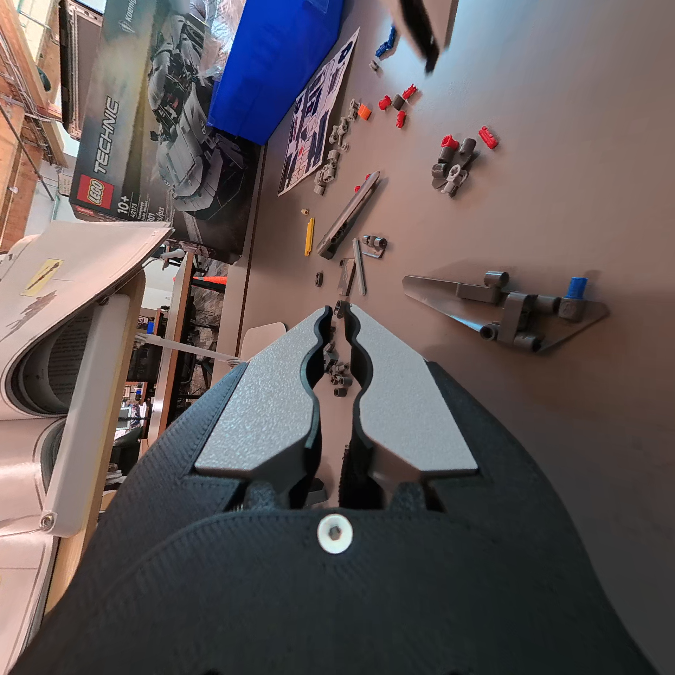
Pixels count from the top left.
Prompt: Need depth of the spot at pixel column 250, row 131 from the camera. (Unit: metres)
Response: That's 0.521 metres.

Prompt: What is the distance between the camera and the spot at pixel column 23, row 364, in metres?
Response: Its depth is about 0.219 metres.

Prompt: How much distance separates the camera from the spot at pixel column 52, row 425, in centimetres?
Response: Its depth is about 23.8 centimetres.

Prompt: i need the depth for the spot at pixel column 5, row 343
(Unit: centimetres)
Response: Its depth is about 23.6 centimetres.

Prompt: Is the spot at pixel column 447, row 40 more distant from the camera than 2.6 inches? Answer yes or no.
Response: yes

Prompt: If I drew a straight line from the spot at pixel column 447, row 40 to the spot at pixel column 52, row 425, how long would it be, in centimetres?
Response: approx 37.8 centimetres

